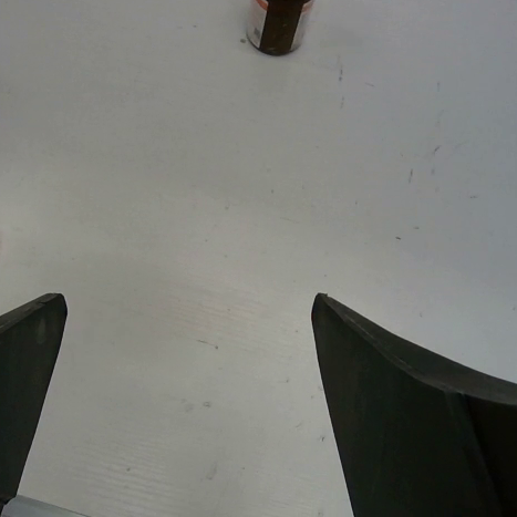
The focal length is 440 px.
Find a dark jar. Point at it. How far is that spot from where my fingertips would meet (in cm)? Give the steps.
Where the fingertips would meet: at (186, 306), depth ≈ 14.9 cm
Dark jar: at (279, 12), depth ≈ 41.1 cm
Forward = object depth − fingertip depth = 41.1 − 14.9 = 26.2 cm
Right of the fingertips ≈ 7.7 cm
Down from the fingertips ≈ -25.1 cm
Straight-line distance = √(forward² + right² + down²) = √(26.2² + 7.7² + (-25.1)²) = 37.1 cm
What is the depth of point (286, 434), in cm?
35.8
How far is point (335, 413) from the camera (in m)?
0.125
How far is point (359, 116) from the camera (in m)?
0.447
